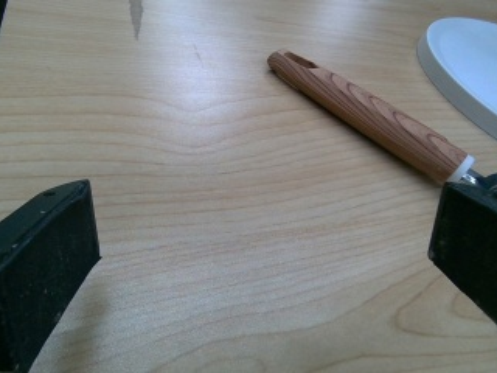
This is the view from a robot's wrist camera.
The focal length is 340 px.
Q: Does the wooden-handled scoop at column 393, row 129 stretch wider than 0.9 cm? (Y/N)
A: Y
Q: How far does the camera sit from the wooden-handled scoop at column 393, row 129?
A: 17.2 cm
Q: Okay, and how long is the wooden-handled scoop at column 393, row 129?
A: 12.1 cm
